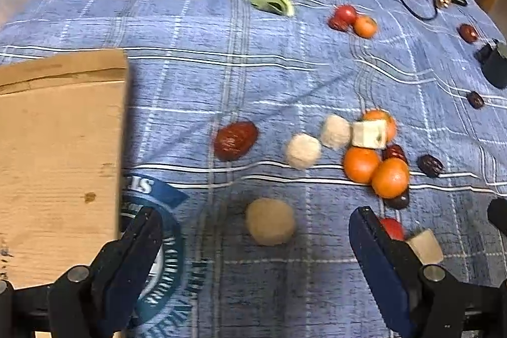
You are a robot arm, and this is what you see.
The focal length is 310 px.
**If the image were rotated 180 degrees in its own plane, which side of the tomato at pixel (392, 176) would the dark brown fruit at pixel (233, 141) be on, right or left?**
right

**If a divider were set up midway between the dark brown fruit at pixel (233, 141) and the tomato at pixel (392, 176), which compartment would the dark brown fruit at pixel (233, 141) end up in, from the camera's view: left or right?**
left

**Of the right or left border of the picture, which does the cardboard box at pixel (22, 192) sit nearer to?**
left

